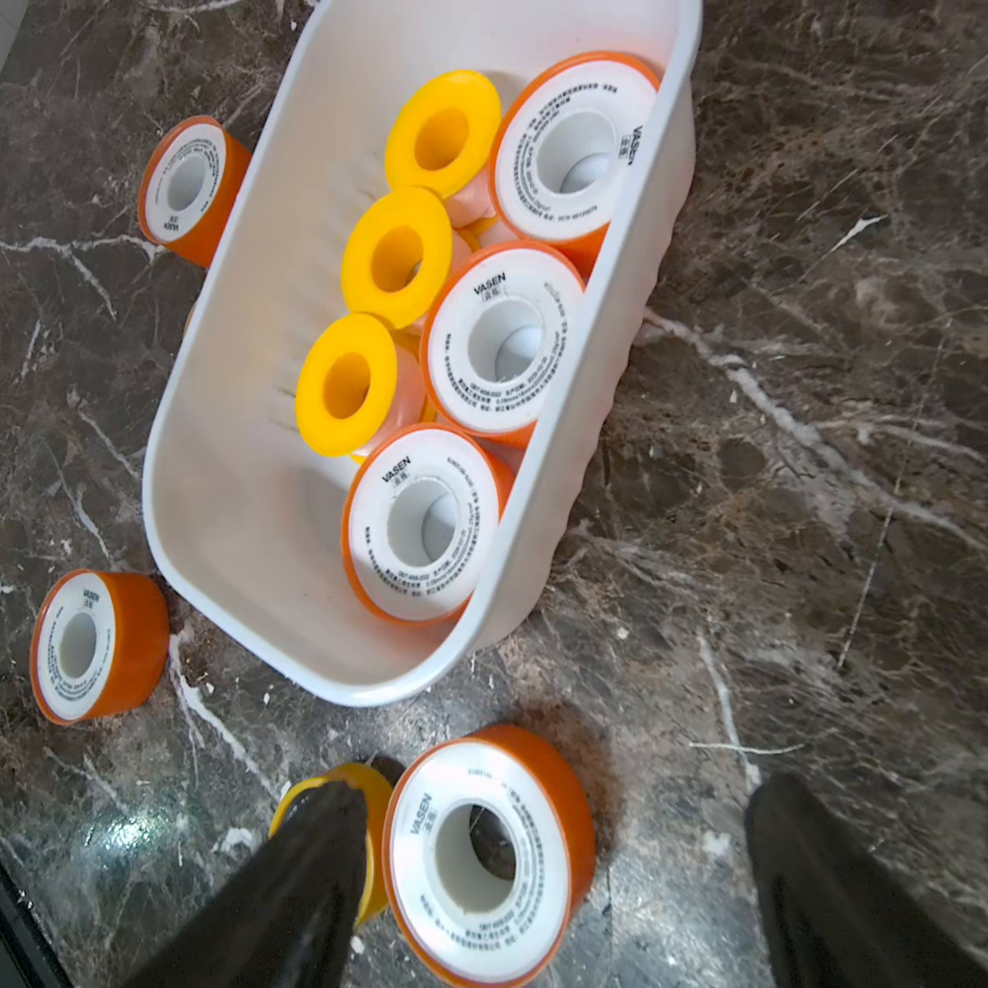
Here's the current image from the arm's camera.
Input: Looking from the bottom of the picture upward, is the plain yellow spool seen at <397, 265> seen earlier than the orange spool seen at <100, 632>?
Output: no
Input: From the wrist camera's view, on which side of the gripper, left or right, could another object sit without sharing the orange spool seen at <100, 632>'s side?
Output: right
Input: If I put my fingers on the right side of the plain yellow spool seen at <397, 265>, from the camera's view, are they between the plain yellow spool seen at <397, 265> and the orange spool seen at <100, 632>?
Output: no
